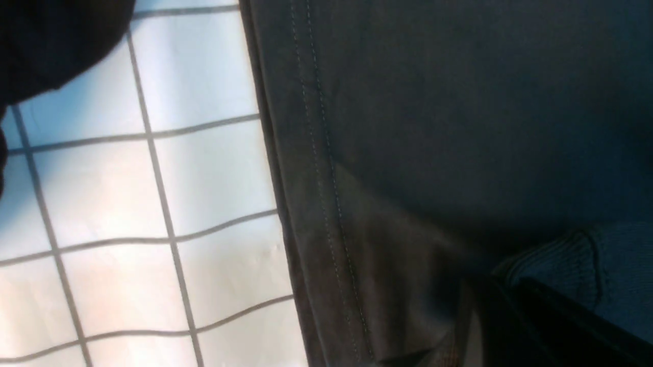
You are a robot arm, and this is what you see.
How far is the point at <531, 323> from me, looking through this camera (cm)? 9.4 centimetres
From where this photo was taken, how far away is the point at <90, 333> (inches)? 7.2 inches
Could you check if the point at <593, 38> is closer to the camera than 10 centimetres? No
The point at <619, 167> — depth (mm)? 196 millimetres
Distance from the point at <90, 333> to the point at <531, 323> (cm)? 16.5 centimetres
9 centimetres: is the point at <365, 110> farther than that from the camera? Yes
